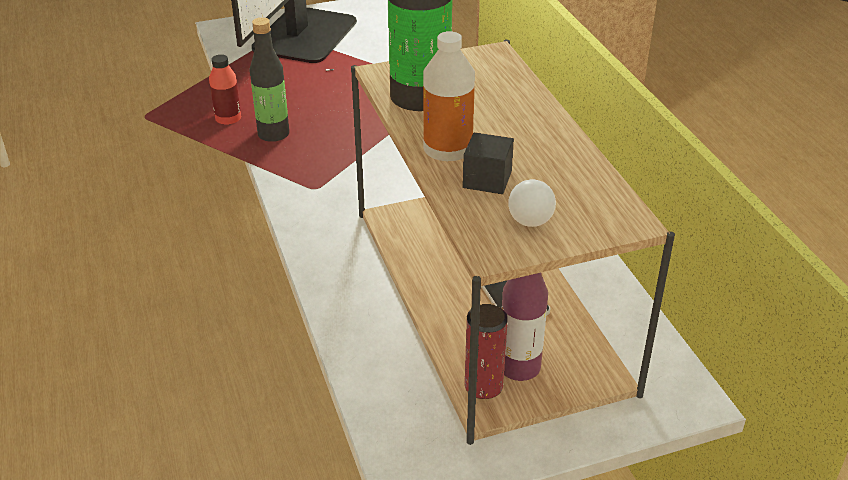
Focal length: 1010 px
what is distance between the can located at <488, 351> and the cube located at <488, 163>
Give it in feet. Just the number.
0.8
Estimate depth: the point at <326, 395>. Give it in feet. Just the number.
7.8
distance from camera to the point at <587, 341>? Give it in feet. Just the number.
4.8
The point at <706, 65> is how far from the camera? Give it in feet. Just the number.
11.8
How far off is the point at <706, 65> from the point at <326, 395>? Give it in feet. Just the number.
6.6
Estimate the distance from the camera to the bottle located at <448, 100>. Give it in feet. Just the number.
4.2
Please tell me the depth of the can located at <488, 351> as seen from the camera. Give it in feet. Just the number.
4.3
